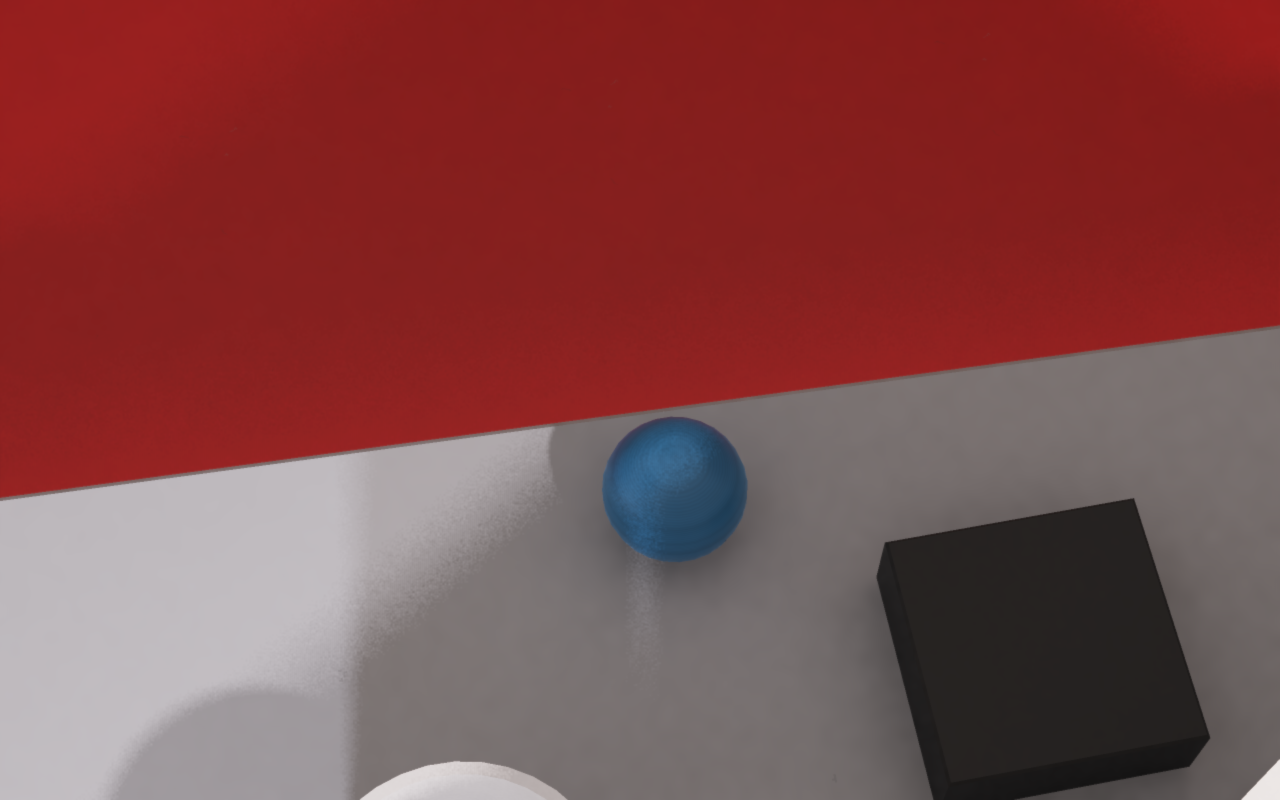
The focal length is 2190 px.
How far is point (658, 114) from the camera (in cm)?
142.1
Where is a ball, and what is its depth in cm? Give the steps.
Location: (674, 489)
Opposite edges: (602, 489), (746, 489)
Apparent span = 746 - 602 = 144 px
True span ≈ 3.9 cm
Distance = focal length × true span / apparent span = 2190 × 3.9 / 144 = 59.3 cm
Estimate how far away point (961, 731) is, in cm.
56.2
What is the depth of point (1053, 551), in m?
0.584
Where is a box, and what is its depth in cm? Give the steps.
Location: (1039, 654)
Opposite edges: (903, 679), (1175, 628)
Apparent span = √((1175 - 903)² + (679 - 628)²) = 277 px
True span ≈ 7.2 cm
Distance = focal length × true span / apparent span = 2190 × 7.2 / 277 = 56.9 cm
